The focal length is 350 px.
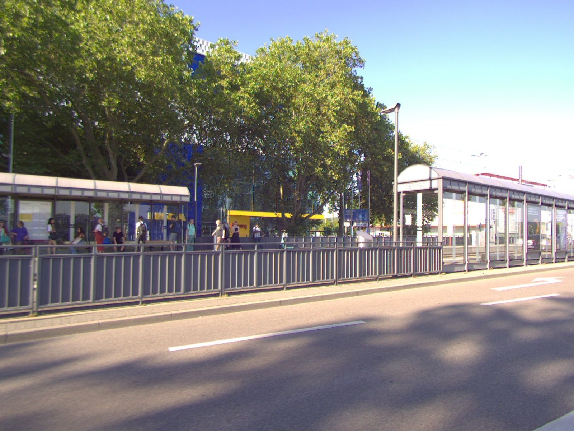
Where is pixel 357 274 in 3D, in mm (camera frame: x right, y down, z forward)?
(1736, 1374, 8628)

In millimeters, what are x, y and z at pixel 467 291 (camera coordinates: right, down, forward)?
(4160, 1678, 8108)

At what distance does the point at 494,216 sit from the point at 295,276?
899cm

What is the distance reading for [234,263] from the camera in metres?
6.74

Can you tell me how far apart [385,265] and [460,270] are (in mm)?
3241

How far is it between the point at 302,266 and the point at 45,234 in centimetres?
1311

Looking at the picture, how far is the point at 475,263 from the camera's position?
11.8 meters

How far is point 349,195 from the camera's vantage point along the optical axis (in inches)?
2005

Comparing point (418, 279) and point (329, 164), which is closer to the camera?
point (418, 279)

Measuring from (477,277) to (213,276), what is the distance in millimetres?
7935

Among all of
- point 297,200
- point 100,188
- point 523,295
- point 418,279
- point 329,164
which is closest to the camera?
point 523,295

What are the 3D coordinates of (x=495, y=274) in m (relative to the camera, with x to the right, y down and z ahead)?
(6.60, 1.78, 11.15)

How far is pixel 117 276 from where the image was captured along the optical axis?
5590 millimetres

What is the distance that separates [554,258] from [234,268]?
626 inches

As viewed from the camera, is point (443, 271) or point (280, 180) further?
point (280, 180)

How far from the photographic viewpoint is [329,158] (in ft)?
101

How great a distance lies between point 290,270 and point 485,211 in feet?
27.4

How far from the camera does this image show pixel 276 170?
119 ft

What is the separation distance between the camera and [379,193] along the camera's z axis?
164ft

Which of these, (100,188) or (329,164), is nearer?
(100,188)

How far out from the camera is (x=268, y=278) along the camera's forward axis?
7284 millimetres

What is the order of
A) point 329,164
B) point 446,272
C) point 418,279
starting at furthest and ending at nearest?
point 329,164 > point 446,272 > point 418,279

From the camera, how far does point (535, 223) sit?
1444cm
